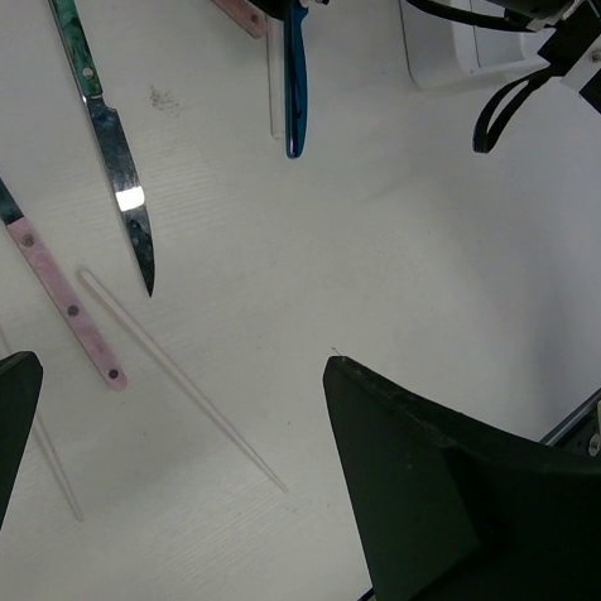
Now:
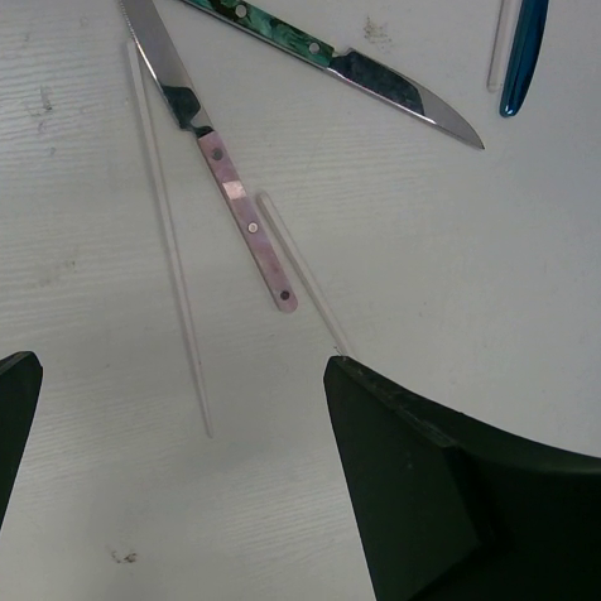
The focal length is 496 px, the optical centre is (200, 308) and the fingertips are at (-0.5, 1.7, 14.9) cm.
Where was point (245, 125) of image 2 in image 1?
[53, 206]
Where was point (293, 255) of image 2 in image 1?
[127, 323]
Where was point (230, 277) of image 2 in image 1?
[63, 362]
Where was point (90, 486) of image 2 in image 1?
out of view
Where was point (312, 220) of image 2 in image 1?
[137, 285]
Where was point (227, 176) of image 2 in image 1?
[42, 261]
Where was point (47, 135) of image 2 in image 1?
out of view
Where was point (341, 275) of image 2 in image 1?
[177, 331]
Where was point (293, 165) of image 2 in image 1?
[108, 236]
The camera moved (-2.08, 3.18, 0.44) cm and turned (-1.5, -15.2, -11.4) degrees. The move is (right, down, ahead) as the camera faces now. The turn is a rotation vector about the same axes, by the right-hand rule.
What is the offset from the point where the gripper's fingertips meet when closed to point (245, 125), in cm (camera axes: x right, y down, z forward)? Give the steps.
Match in image 1: (53, 206)
Lens distortion: small
Without the rotation = (53, 206) rotated by (1.5, 15.2, 11.4) degrees = (211, 183)
Shift in y = 183 − 125 = 58 px
Pixels from centre = 183 − 308 = -125 px
Depth = (focal length × move down − pixels from centre × move ahead) / shift = (496 × 3.18 − (-125) × 0.44) / 58 = (1577.28 − (-55)) / 58 = 1632.28 / 58 = 28.1 cm
Right of the camera = (x − centre x) × depth / focal length = (245 − 200) × 28.1 / 496 = 2.5 cm
Down from the camera = (y − centre y) × depth / focal length = (125 − 308) × 28.1 / 496 = -10.4 cm
From the fingertips = (right, down, depth) − fingertips = (2.5, -10.4, 28.1) − (-0.5, 1.7, 14.9) = (3.0, -12.1, 13.2) cm
Would closing now pinch that exact spot? no
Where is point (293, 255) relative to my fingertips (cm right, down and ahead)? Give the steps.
Match in image 1: (127, 323)
Lens distortion: small
Without the rotation = (127, 323) rotated by (1.5, 15.2, 11.4) degrees = (258, 308)
Shift in y = 308 − 255 = 53 px
Pixels from centre = 308 − 308 = 0 px
Depth = (focal length × move down − pixels from centre × move ahead) / shift = (496 × 3.18 − 0 × 0.44) / 53 = (1577.28 − 0) / 53 = 1577.28 / 53 = 29.8 cm
Right of the camera = (x − centre x) × depth / focal length = (293 − 200) × 29.8 / 496 = 5.6 cm
Down from the camera = (y − centre y) × depth / focal length = (255 − 308) × 29.8 / 496 = -3.2 cm
From the fingertips = (right, down, depth) − fingertips = (5.6, -3.2, 29.8) − (-0.5, 1.7, 14.9) = (6.1, -4.9, 14.9) cm
Would closing now pinch that exact spot? no
